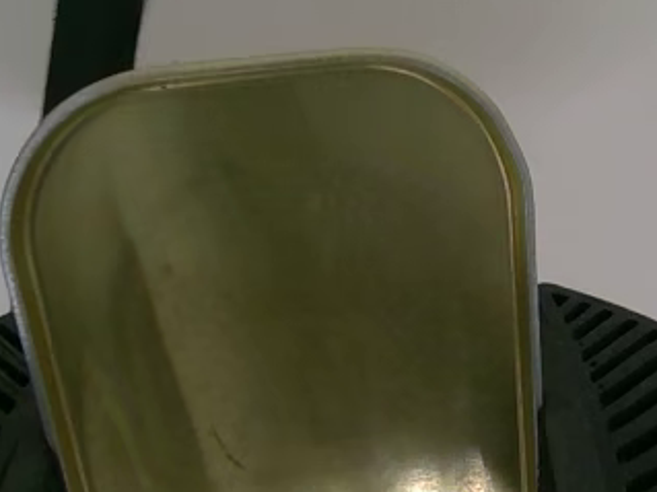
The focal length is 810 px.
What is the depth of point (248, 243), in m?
0.088
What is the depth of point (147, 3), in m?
0.181
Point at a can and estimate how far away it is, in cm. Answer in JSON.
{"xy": [268, 256], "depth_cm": 8.9}
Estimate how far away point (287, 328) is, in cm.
9.0
